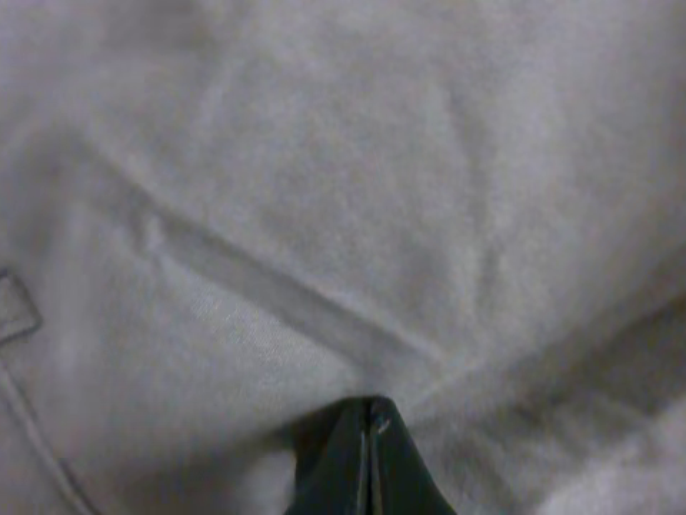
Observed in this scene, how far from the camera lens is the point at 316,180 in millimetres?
108

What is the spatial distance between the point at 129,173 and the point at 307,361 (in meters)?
0.059

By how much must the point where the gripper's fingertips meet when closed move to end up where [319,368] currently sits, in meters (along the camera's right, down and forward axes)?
(-0.011, -0.009, 0.010)

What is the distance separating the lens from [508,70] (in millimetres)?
108

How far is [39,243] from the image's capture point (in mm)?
113

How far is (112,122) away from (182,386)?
6.3 cm

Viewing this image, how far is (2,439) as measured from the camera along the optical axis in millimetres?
106

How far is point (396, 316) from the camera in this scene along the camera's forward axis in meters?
0.102

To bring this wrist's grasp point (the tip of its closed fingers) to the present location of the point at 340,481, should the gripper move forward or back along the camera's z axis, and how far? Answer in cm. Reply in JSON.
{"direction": "back", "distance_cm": 3.3}

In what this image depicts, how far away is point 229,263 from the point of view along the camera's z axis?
0.107 meters

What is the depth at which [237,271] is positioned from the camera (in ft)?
0.351

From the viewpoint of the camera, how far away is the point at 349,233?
4.14 inches

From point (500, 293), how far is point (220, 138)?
0.242ft

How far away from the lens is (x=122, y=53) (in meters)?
0.116

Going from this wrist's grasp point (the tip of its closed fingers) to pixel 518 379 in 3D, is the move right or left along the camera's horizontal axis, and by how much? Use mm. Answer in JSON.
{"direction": "right", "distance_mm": 34}

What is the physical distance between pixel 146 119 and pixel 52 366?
0.198 feet

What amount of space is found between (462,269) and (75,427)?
9.3 cm

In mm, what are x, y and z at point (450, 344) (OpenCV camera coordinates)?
(24, 19, 102)

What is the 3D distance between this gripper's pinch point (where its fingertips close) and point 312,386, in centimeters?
1.6

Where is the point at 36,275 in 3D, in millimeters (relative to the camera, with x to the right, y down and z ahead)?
(-71, 4, 112)

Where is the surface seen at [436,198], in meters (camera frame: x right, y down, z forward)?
(0.022, -0.014, 0.106)
